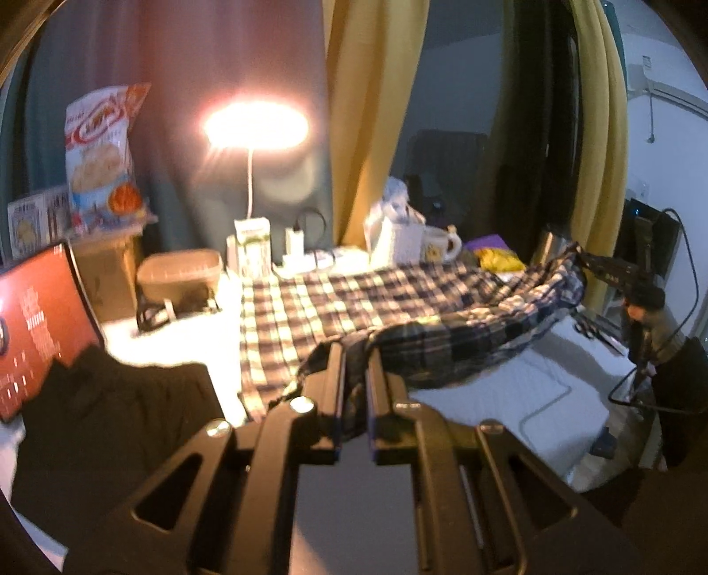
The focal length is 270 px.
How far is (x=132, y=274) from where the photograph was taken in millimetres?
351

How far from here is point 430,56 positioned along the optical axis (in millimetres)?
713

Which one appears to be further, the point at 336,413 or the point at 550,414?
the point at 550,414

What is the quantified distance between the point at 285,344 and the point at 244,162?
0.326 meters

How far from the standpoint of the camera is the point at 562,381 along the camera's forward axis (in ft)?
1.002

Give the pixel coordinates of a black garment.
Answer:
(111,420)

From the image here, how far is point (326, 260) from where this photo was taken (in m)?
0.575

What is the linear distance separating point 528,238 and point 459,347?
110.7 cm

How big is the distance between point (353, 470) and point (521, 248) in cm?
115.2

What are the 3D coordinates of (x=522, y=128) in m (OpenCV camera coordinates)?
(0.746, -0.679, 0.861)

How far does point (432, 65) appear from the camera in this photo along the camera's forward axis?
73.8 cm

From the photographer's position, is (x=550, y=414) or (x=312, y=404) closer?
(x=312, y=404)

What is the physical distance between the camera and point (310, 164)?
468 mm

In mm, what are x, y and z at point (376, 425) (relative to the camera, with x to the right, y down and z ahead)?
(8, 42, 73)

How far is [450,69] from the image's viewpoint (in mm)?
751

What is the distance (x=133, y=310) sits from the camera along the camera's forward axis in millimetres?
347

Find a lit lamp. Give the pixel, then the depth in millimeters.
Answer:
[257,124], 345 millimeters

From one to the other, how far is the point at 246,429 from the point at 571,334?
57.6 cm

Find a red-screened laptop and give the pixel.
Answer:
(36, 319)

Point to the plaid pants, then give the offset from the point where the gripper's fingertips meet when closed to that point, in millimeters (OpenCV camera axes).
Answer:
[354, 305], offset (7, 1, 320)
